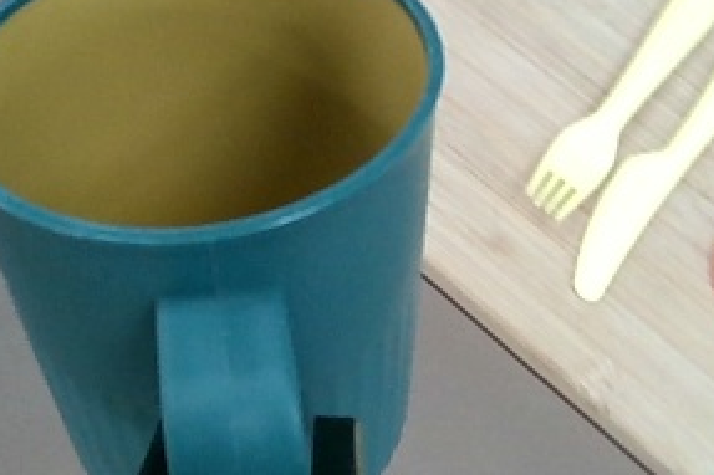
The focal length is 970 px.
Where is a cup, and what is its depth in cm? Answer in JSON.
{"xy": [185, 125], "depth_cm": 19.8}
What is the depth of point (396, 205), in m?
0.14
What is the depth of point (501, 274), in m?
0.41
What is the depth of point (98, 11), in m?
0.18
